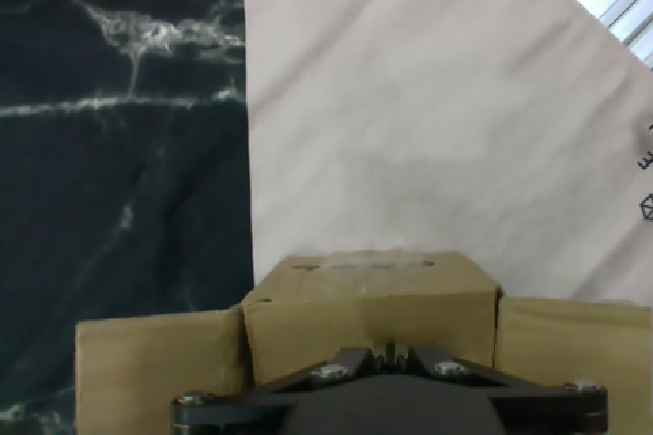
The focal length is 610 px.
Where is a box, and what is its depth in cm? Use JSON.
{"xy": [344, 299], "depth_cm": 25.1}
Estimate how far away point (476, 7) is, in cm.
39.0
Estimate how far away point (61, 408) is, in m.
0.382
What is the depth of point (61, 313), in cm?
38.1
